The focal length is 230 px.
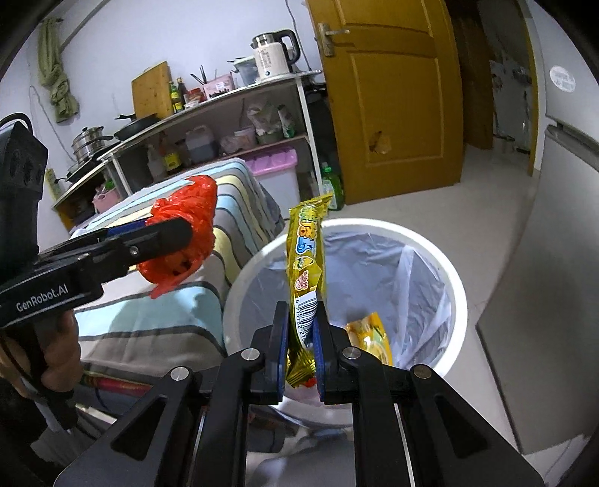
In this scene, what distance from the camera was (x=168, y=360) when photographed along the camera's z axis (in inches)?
5.45

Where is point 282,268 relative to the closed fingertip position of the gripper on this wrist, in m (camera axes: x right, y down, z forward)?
(-0.021, -0.014, 0.172)

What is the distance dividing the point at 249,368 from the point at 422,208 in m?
1.28

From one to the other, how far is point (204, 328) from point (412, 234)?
0.25 meters

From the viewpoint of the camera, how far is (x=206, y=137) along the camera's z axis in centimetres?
113.2

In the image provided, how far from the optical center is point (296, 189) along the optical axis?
3.692 ft

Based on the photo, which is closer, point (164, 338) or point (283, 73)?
point (164, 338)

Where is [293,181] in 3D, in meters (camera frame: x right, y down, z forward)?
(-0.020, -0.344, 1.093)

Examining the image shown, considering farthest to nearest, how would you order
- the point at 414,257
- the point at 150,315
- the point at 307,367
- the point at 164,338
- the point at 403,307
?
the point at 403,307 > the point at 414,257 > the point at 150,315 > the point at 164,338 > the point at 307,367

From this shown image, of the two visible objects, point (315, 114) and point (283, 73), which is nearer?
point (283, 73)

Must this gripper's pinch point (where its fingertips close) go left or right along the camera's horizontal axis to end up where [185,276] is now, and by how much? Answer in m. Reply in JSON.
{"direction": "left", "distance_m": 0.071}

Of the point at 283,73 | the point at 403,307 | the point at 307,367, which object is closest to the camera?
the point at 307,367

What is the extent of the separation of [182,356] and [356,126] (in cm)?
114.8

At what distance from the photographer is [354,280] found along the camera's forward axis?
13.13 inches

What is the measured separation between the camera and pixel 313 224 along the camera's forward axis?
14.2 cm

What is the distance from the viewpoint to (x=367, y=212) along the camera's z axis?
118.0 centimetres

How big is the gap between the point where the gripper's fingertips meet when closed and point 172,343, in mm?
109

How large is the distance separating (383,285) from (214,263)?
0.765 feet

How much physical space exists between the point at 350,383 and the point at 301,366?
39 mm

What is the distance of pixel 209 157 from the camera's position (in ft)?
3.95

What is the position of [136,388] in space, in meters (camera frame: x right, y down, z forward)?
(-0.121, 0.102, 0.118)

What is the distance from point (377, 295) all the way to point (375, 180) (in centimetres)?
99.9

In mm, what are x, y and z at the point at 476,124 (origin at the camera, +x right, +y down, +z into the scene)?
(1897, -1355, 1608)

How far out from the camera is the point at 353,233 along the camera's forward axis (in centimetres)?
30.1

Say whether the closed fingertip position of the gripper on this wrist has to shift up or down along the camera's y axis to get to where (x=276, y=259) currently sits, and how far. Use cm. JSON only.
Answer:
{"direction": "up", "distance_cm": 2.7}

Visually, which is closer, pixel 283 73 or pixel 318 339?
pixel 318 339

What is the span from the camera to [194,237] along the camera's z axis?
130 mm
